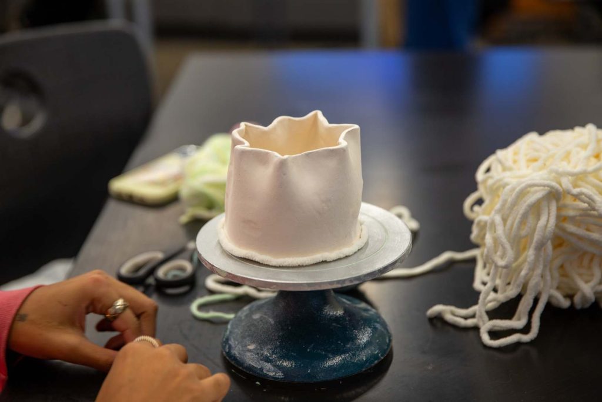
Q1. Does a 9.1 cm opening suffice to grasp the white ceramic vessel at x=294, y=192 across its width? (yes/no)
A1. No.

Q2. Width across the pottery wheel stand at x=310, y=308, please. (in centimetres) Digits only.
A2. 16.7

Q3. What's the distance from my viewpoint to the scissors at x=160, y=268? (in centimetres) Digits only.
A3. 99.4

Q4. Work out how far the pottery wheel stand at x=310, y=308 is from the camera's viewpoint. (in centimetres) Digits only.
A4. 85.9

